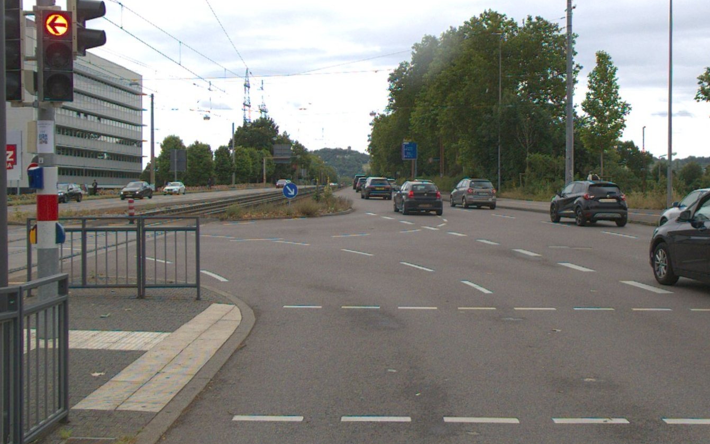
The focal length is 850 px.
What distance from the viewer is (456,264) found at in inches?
640

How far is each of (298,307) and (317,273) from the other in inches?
148

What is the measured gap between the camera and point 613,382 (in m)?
6.89

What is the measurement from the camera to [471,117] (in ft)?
227

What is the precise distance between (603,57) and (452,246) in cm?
3100

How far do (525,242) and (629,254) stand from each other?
12.3ft

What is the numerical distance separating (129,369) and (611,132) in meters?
42.9

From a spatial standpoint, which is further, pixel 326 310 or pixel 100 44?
pixel 326 310

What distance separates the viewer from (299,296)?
1176cm

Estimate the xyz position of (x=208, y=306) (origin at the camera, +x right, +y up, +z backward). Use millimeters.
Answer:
(-1787, -983, -10567)

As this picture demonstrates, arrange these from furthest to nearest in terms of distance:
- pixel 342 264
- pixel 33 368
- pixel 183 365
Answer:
pixel 342 264
pixel 183 365
pixel 33 368

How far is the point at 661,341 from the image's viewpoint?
855 cm

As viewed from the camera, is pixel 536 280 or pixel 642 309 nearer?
pixel 642 309

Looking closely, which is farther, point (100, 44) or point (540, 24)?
point (540, 24)

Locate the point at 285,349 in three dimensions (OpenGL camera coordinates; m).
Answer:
(-0.65, -1.15, -8.15)

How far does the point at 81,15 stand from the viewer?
8.09 m

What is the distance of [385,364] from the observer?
761 centimetres

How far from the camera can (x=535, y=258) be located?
57.4 ft

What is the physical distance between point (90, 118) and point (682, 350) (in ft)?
19.8

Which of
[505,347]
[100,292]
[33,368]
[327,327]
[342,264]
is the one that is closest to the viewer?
[33,368]

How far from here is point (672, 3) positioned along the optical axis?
38.7 m

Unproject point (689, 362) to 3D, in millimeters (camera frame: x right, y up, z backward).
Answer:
(2952, -1180, -7486)

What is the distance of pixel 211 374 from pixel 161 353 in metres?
0.95
